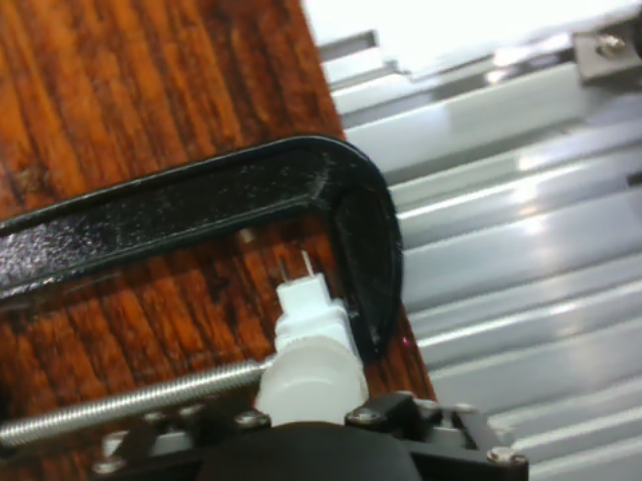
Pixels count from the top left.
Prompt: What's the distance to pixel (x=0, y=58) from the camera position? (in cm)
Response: 34.7 centimeters

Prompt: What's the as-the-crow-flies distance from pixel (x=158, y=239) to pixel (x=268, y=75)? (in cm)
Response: 11.4 centimeters

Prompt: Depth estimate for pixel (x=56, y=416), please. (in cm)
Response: 33.8 centimeters

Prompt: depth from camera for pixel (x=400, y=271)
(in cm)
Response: 33.2 centimeters

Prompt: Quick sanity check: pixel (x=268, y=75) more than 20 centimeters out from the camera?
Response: yes

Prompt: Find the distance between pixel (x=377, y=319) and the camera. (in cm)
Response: 33.4 centimeters

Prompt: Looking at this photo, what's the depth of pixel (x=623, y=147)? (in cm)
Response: 35.8 centimeters

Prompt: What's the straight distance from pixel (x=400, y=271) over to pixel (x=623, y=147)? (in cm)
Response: 15.5 centimeters

